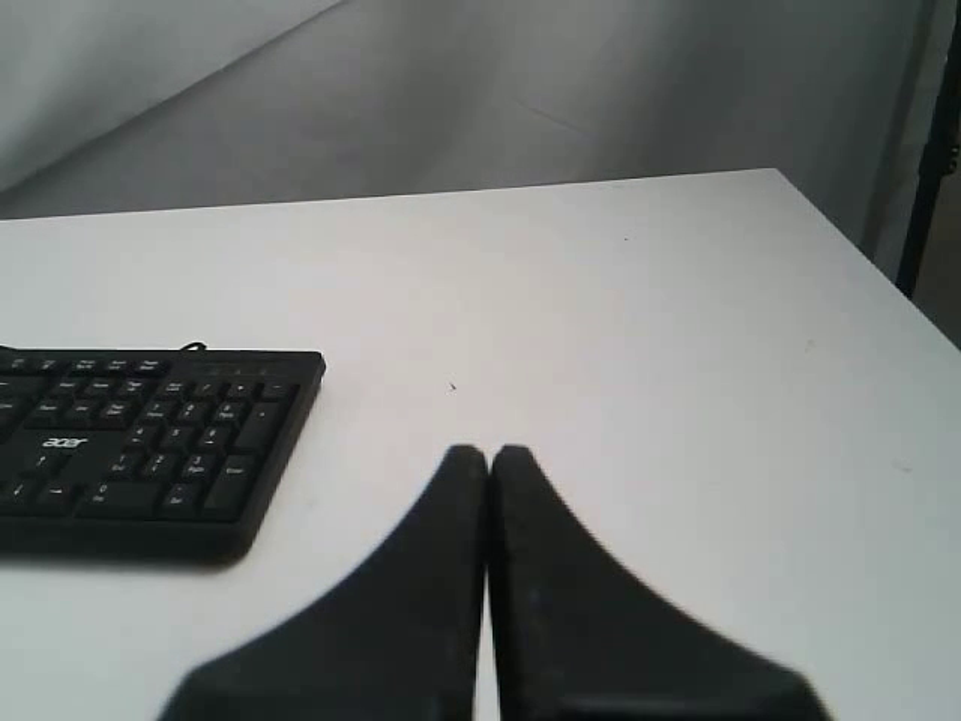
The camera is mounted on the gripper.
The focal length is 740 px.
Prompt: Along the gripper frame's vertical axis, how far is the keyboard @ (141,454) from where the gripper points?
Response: down: 10.5 centimeters

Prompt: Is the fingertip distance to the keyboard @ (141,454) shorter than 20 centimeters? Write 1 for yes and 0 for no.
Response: 0

